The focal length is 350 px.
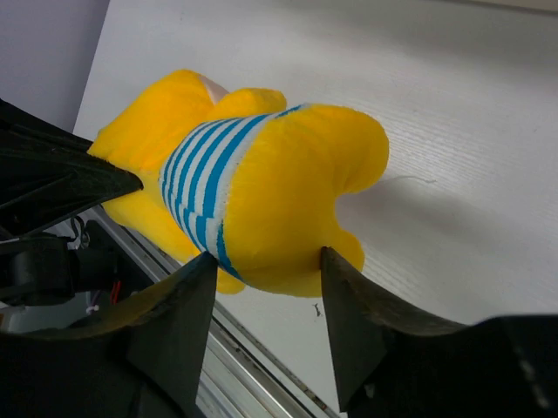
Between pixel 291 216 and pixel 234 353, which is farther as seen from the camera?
pixel 234 353

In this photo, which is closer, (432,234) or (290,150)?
(290,150)

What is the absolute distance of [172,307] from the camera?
8.5 centimetres

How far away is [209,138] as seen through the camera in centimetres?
13.9

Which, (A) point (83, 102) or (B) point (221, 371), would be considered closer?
(B) point (221, 371)

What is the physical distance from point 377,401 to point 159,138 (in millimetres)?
156

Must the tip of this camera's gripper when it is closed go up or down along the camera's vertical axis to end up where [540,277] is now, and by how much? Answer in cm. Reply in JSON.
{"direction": "down", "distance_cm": 2.6}

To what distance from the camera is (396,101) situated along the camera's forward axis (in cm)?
29.4

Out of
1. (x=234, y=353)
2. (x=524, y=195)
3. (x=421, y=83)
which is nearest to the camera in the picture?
(x=524, y=195)

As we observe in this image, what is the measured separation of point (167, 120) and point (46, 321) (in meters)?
0.642

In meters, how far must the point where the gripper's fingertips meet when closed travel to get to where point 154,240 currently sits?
0.097

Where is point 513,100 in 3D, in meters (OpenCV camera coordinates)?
(0.168, -0.080, 0.245)

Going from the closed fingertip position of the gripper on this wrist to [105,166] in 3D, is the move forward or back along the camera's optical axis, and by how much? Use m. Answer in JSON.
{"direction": "forward", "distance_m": 0.048}

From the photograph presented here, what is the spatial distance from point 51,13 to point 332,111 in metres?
0.635

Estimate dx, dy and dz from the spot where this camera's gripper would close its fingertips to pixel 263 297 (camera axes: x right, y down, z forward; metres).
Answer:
(-0.013, 0.072, 0.218)

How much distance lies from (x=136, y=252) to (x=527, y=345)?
1.714ft

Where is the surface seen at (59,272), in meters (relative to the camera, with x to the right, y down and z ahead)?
(-0.273, 0.075, 0.421)

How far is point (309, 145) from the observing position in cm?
13.2

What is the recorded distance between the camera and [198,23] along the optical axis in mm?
447

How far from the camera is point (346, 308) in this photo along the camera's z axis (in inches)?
3.50

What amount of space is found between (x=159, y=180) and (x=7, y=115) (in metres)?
0.097

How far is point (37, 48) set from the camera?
1.853 ft

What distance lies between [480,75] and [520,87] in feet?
0.093

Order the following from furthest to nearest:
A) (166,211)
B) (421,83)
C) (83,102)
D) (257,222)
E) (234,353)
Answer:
(83,102), (234,353), (421,83), (166,211), (257,222)

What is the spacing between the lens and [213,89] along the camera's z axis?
0.628 ft

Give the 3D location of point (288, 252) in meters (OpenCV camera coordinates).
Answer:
(0.003, 0.016, 0.132)

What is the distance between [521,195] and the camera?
240 mm
